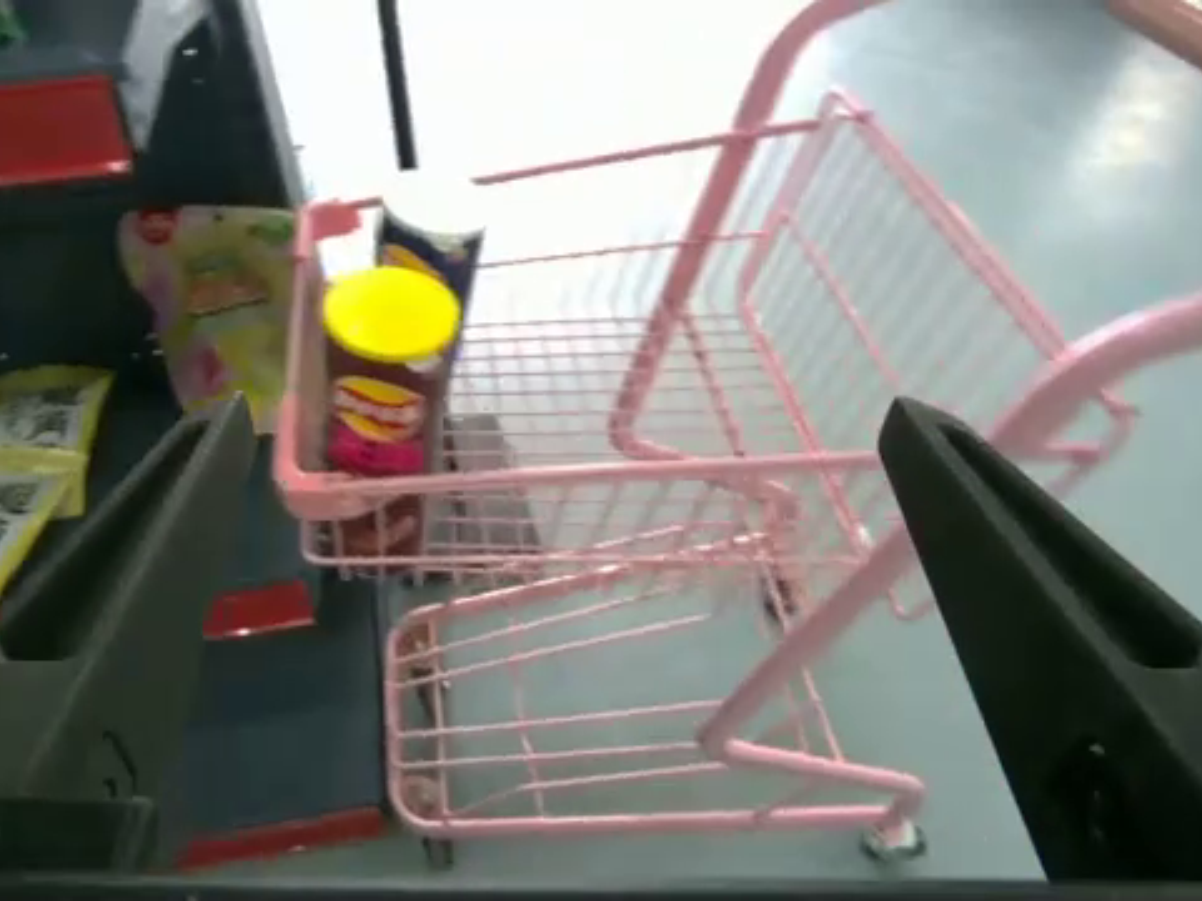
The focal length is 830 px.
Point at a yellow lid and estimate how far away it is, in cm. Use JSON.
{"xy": [389, 304], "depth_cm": 41.8}
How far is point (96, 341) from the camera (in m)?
0.81
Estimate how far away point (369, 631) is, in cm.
105.8
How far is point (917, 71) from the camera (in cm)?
248.2
